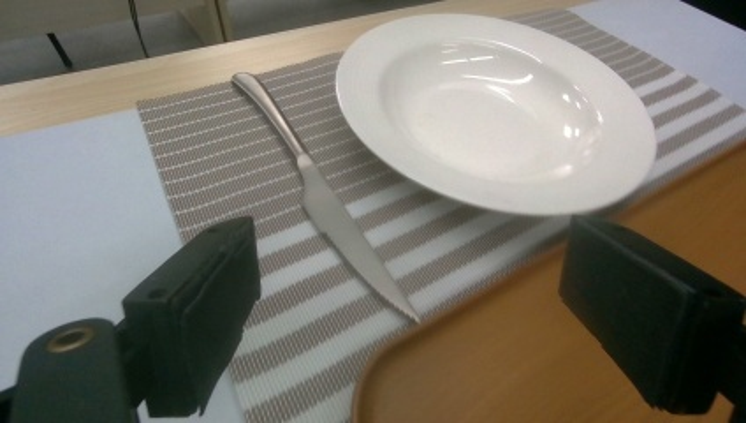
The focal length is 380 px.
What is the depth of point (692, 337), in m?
0.062
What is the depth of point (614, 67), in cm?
36.0
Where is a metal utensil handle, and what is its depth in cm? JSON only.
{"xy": [247, 83], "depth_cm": 28.6}
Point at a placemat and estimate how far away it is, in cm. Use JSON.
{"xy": [449, 245], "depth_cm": 21.7}
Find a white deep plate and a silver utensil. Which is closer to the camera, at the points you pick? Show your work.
White deep plate: at (490, 110), depth ≈ 29.2 cm
Silver utensil: at (329, 215), depth ≈ 22.0 cm
Compare the depths: 22.0 < 29.2
Closer to the camera: silver utensil
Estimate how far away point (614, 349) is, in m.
0.079
